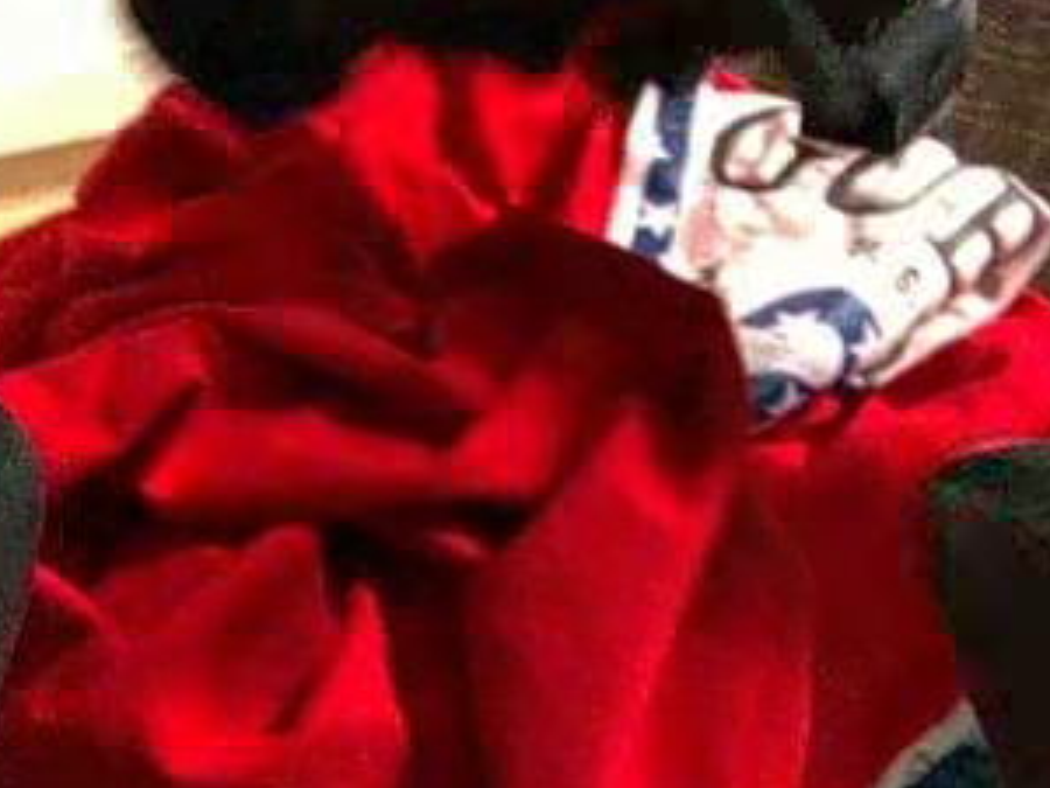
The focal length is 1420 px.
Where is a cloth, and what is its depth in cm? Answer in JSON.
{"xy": [855, 264], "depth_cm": 33.1}
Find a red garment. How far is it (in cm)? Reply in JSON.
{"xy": [428, 548], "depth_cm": 23.7}
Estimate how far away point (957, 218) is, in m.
0.348
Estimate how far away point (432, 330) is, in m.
0.262
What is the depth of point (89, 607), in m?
0.209
